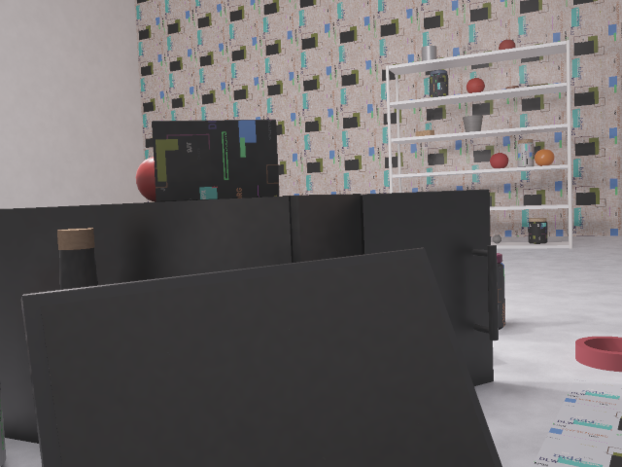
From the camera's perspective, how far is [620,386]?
2.264ft

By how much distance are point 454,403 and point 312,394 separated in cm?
13.7

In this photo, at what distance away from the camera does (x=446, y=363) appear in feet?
1.560

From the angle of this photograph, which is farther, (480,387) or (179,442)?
(480,387)

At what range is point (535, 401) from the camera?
655 mm

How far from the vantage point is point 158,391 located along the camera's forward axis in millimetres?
347

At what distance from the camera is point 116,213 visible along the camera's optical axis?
1.745 feet

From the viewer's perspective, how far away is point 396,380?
0.442m

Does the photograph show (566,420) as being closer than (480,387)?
Yes

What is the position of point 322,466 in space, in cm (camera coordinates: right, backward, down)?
(0.8, -38.2, 16.1)

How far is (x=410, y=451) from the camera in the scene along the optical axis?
422mm

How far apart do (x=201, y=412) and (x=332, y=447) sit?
10.0 cm

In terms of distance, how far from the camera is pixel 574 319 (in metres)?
1.054

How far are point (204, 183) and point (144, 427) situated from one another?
0.870 ft

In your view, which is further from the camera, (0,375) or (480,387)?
(480,387)

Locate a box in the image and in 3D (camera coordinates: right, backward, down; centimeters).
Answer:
[215,160], at (-9.4, -54.2, -7.2)

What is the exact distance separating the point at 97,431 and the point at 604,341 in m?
0.759

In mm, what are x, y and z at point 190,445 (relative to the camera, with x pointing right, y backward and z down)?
(-75, -344, 131)
